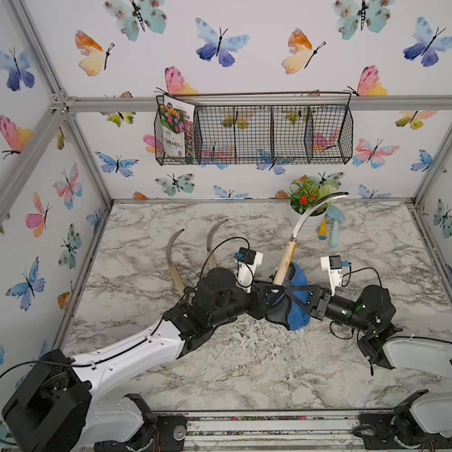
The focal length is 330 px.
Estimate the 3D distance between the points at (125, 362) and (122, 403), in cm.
19.4
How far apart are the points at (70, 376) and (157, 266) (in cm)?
61.3
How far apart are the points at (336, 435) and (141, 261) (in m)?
0.73
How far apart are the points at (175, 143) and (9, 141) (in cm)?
39.9
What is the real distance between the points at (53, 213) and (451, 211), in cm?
125.3
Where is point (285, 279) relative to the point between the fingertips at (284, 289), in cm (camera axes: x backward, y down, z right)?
0.9, -2.5, 0.2
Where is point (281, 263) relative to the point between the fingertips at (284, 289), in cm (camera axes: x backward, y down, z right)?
-0.1, -6.0, -0.6
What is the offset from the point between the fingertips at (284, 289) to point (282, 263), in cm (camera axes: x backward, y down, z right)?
0.0, -6.1, -0.4
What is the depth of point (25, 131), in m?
0.84
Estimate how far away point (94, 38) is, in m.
0.84
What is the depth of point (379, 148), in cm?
110.5
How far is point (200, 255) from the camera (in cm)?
107.5
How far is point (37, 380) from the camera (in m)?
0.43
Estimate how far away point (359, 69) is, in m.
0.91
